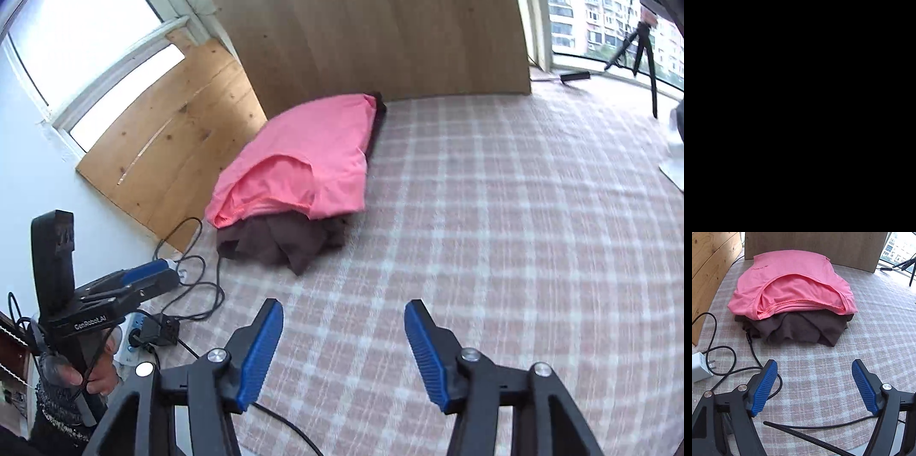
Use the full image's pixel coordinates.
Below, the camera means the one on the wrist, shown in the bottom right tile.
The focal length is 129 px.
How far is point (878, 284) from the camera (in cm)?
44.4
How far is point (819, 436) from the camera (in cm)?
14.5
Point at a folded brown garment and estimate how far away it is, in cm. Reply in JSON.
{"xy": [800, 329], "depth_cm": 21.8}
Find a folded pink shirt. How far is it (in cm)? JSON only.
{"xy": [793, 282], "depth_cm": 23.3}
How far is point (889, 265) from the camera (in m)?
0.614
